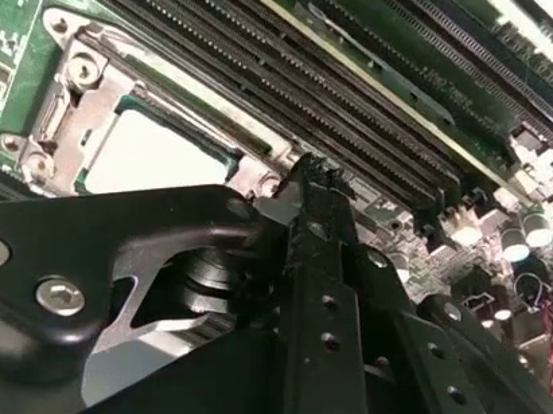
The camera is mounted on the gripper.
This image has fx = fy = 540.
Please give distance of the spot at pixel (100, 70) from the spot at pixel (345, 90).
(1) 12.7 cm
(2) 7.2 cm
2
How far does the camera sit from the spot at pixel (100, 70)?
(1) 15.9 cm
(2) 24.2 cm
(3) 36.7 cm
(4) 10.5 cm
1
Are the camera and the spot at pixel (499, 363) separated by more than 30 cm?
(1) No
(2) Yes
1
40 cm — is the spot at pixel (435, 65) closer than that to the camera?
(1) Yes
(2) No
1
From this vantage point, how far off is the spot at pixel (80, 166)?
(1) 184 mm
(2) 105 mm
1
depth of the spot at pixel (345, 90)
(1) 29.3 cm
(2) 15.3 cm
2
